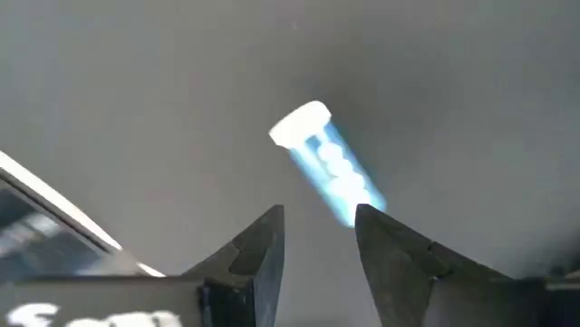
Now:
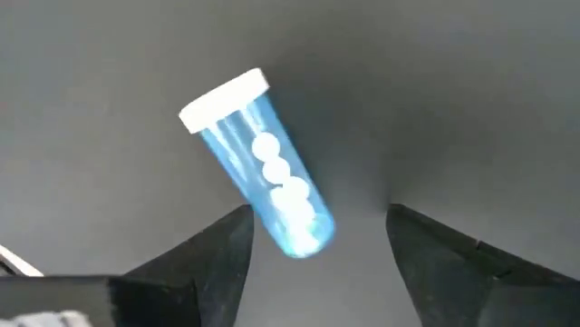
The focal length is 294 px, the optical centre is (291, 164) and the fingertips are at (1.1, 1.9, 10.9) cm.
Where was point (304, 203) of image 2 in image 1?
[361, 190]
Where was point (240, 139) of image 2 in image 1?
[313, 150]
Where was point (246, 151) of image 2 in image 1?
[316, 156]
